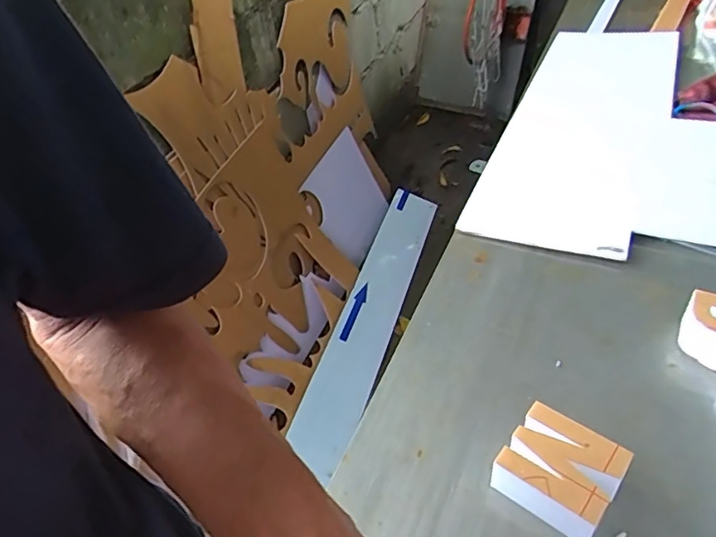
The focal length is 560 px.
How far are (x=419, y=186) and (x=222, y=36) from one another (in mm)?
1158

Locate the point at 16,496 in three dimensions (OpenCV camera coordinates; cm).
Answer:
(-11.7, 7.9, 19.3)

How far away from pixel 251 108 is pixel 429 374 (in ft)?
3.183

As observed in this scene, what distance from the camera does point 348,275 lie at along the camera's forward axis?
167.4 centimetres

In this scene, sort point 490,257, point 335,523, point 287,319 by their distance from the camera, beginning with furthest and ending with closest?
point 287,319 → point 490,257 → point 335,523

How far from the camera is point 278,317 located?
1.462 meters

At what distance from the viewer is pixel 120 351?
31.4cm

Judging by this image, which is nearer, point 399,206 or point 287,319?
point 287,319

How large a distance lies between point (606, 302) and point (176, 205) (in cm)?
48.6

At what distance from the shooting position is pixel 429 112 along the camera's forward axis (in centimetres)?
241.3

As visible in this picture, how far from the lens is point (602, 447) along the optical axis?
0.443m

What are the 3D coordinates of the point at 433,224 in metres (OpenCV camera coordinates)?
(0.254, -0.146, 1.876)

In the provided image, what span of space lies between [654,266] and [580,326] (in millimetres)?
143

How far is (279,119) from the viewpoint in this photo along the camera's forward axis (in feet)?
4.669

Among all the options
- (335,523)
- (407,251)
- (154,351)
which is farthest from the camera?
(407,251)

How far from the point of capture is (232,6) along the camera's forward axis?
4.042 ft

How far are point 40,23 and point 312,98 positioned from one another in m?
1.449

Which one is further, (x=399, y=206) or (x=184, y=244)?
(x=399, y=206)

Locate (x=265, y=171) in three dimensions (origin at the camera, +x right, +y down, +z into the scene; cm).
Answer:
(-23.4, -24.4, 141.5)

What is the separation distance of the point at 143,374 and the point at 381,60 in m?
2.075

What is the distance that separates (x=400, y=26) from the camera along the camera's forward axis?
2.098 m

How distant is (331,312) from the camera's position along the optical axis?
1.611m

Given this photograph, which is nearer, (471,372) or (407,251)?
(471,372)
